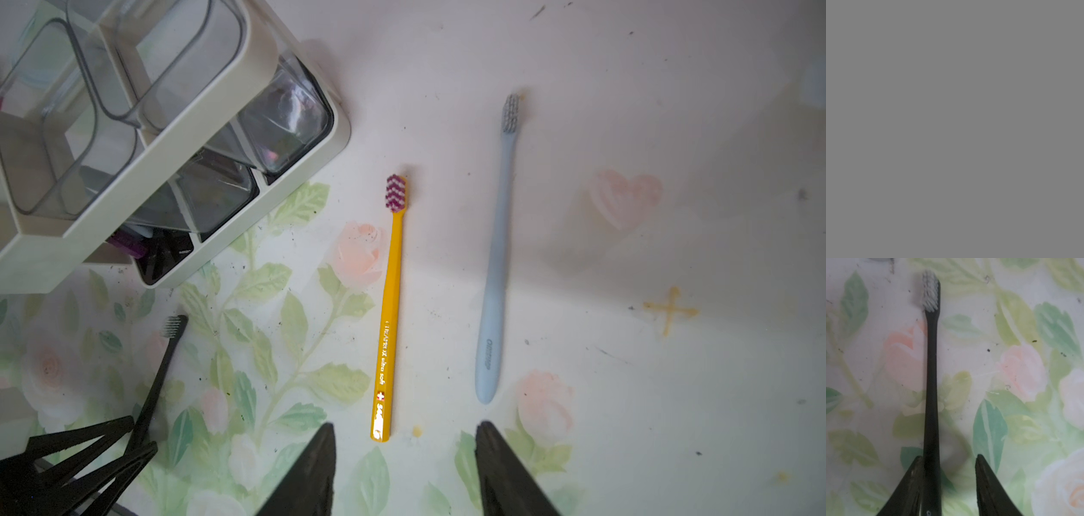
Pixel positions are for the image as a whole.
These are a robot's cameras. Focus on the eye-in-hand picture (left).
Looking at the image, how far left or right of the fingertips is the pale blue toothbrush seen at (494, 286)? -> Approximately 5.8 centimetres right.
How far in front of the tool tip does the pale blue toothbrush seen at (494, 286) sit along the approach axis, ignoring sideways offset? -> 10.6 centimetres from the fingertips.
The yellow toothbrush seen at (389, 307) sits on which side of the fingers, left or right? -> Going by the photo, left.
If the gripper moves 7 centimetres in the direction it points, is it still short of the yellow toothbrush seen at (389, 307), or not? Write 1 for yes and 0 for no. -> 1
